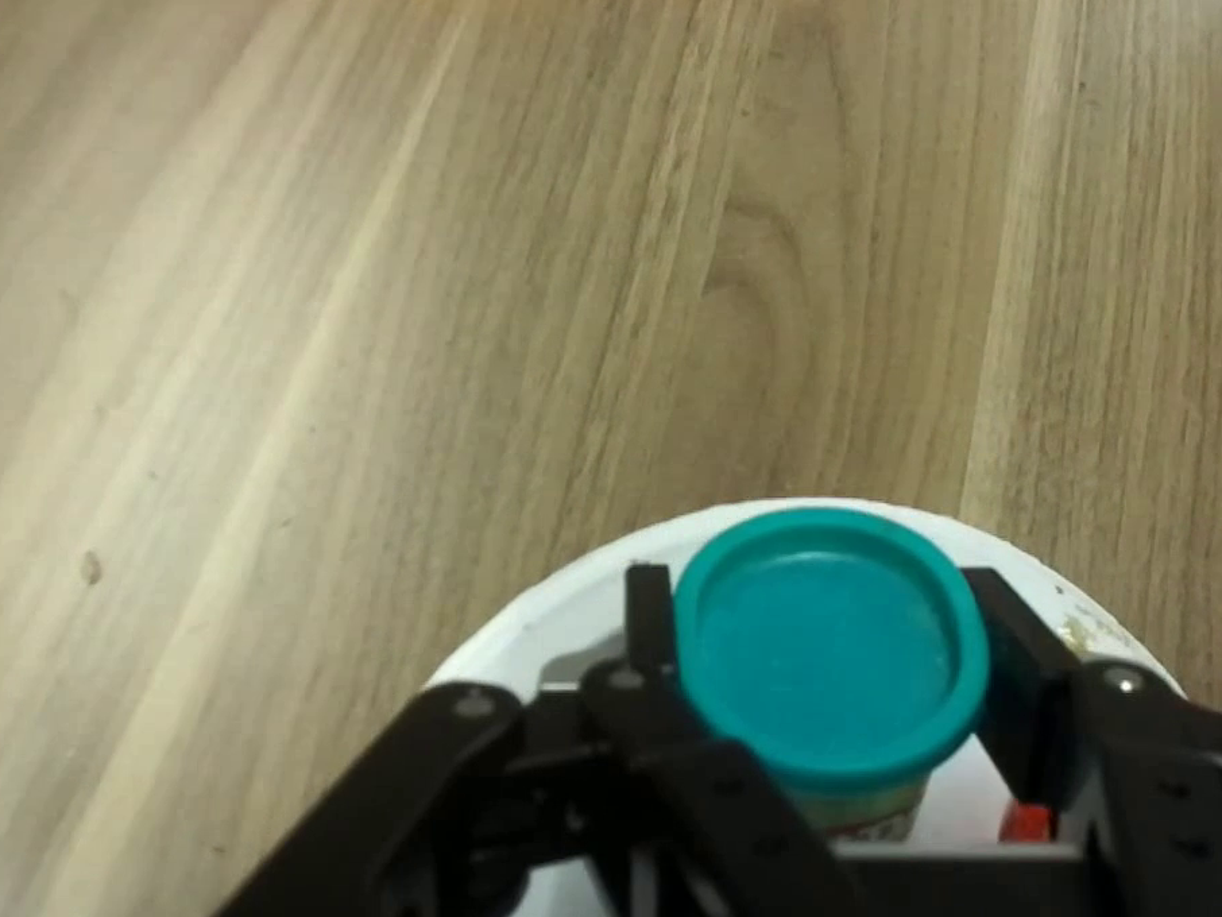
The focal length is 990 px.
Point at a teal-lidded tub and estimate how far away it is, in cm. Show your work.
Position in the image: (831, 661)
Edges: (717, 535), (950, 756)
Size in the image = sqrt((950 - 717)^2 + (756 - 535)^2) = 321 px
Physical size: about 4.7 cm
Distance = focal length * physical size / size in the image = 990 * 4.7 / 321 = 14.5 cm
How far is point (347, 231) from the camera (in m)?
0.224
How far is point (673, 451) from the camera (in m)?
0.229
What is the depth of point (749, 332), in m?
0.243
